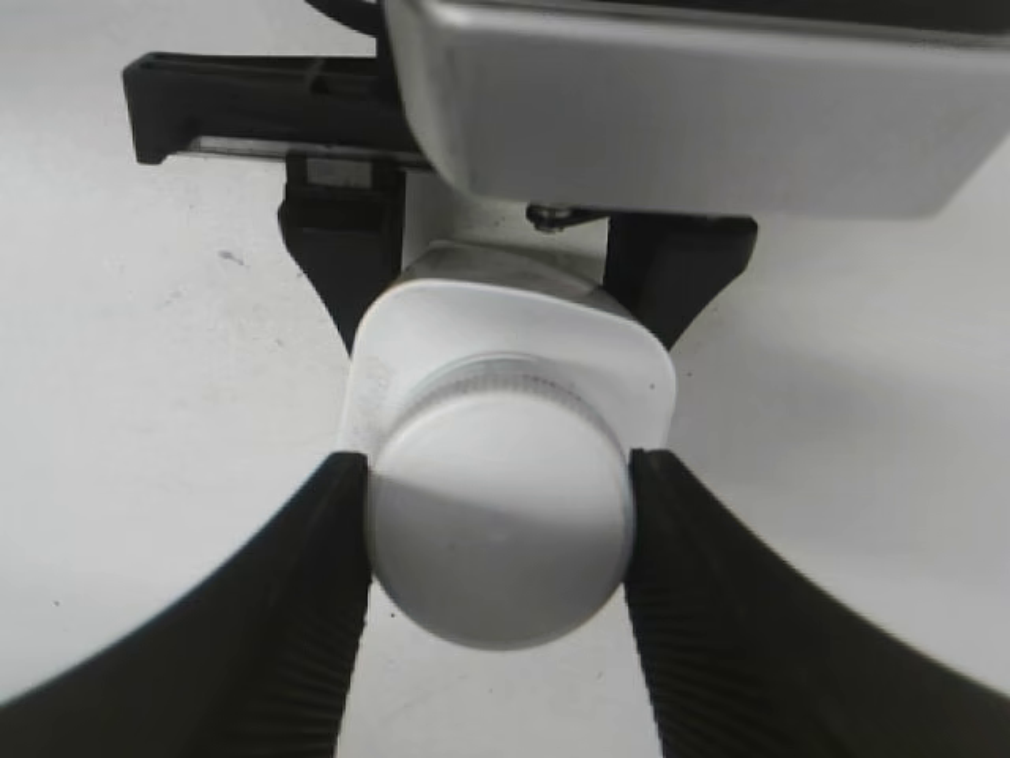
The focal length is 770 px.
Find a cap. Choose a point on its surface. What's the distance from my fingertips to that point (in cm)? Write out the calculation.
Where the fingertips would meet: at (501, 512), depth ≈ 12.1 cm
Cap: at (501, 529), depth ≈ 10.6 cm
Ahead = object depth - fingertip depth = 10.6 - 12.1 = -1.5 cm
Right of the fingertips ≈ 0.0 cm
Down from the fingertips ≈ -0.1 cm
Straight-line distance = √(ahead² + right² + down²) = √((-1.5)² + 0.0² + (-0.1)²) = 1.5 cm
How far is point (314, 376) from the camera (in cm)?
22.9
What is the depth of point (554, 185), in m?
0.089
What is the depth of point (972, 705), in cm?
6.1
